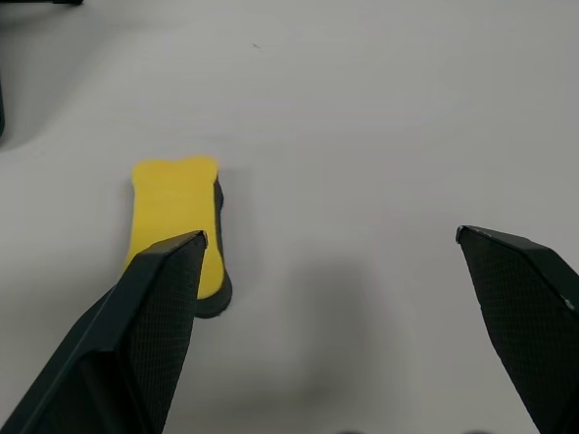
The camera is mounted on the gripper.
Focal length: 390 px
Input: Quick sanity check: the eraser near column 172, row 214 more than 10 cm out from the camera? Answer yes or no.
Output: yes
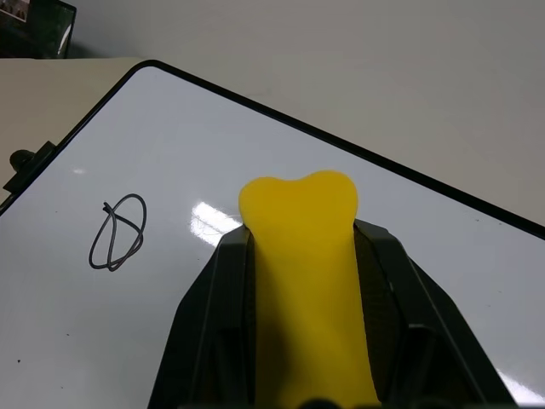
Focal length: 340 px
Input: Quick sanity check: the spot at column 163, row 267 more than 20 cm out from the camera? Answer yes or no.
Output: no
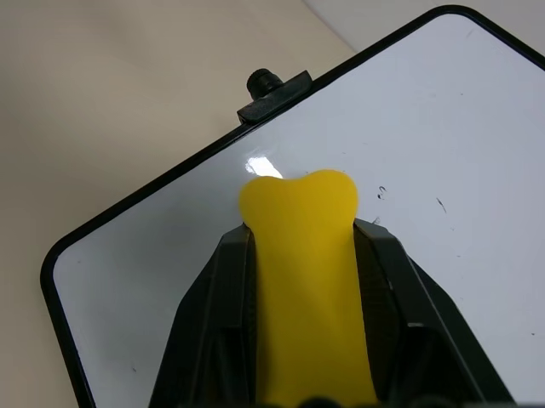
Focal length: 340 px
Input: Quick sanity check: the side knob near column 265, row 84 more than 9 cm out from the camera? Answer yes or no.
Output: yes
